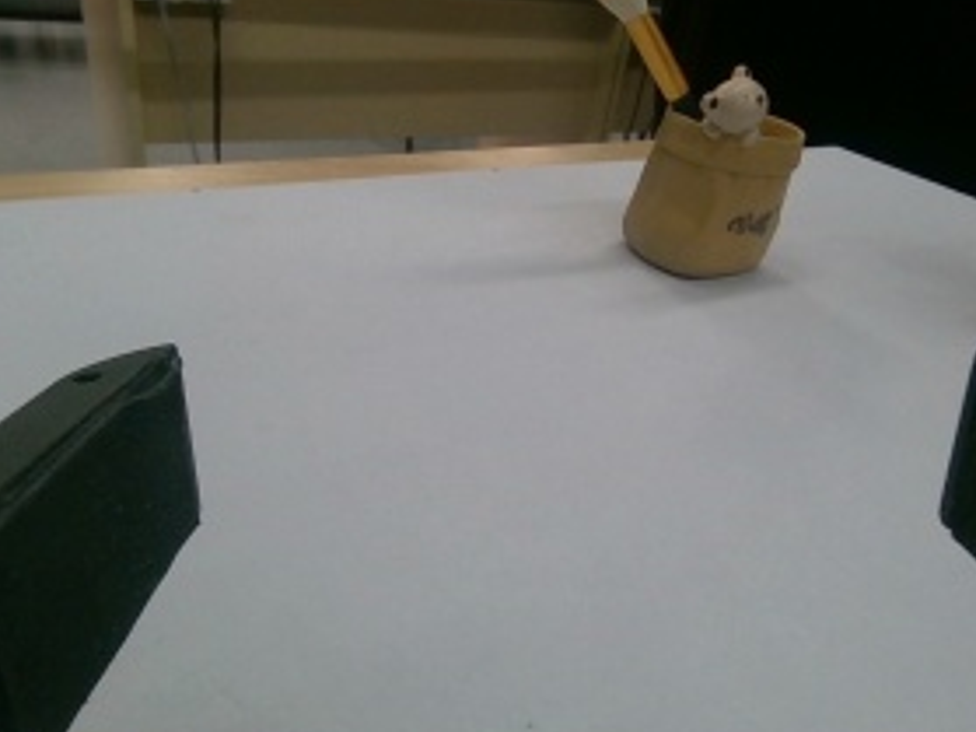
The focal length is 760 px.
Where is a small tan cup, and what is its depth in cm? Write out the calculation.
Position in the image: (704, 211)
Edge pixels: (683, 273), (729, 137)
Size in the image = √((729 - 683)² + (273 - 137)²) = 144 px
True size ≈ 7.2 cm
Depth = focal length × true size / size in the image = 760 × 7.2 / 144 = 38.0 cm
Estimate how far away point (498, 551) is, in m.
0.222
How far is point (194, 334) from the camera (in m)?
0.298
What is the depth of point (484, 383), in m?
0.296
